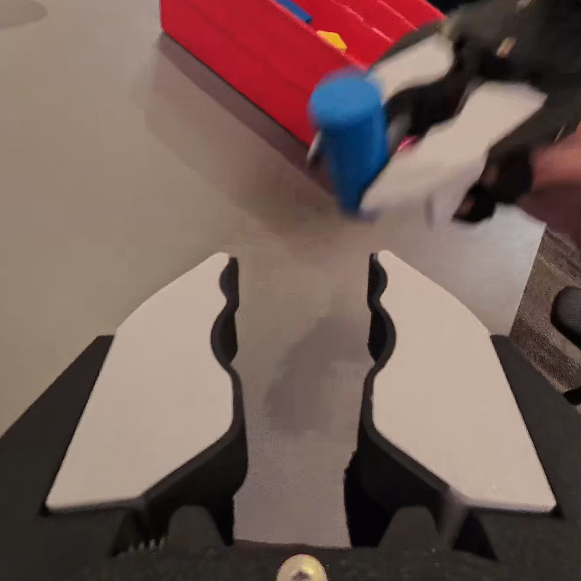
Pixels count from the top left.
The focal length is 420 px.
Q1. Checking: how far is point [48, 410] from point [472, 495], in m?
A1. 0.072 meters.

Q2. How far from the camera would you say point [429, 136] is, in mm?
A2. 184 millimeters.

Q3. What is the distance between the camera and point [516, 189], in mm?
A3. 204 millimeters.

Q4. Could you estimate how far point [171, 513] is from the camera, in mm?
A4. 65 millimeters.

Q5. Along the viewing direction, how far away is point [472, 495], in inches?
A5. 2.4 inches.

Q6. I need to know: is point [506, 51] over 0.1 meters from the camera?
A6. Yes.

